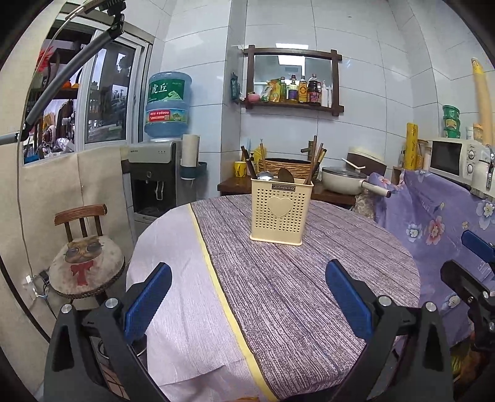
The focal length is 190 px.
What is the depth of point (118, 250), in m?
0.539
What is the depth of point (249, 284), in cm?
31.5
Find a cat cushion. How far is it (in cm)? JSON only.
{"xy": [93, 254], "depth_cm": 47.5}
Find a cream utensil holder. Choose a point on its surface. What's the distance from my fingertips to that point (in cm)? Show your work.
Where the fingertips would meet: pixel (247, 257), depth ≈ 13.1 cm
Cream utensil holder: pixel (281, 204), depth ≈ 42.8 cm
Ahead = object depth - fingertip depth = 42.8 - 13.1 = 29.7 cm
Right of the fingertips ≈ 7.5 cm
Down from the fingertips ≈ -4.3 cm
Distance = sqrt(ahead^2 + right^2 + down^2) = sqrt(29.7^2 + 7.5^2 + (-4.3)^2) = 30.9 cm
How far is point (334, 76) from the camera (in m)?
1.059
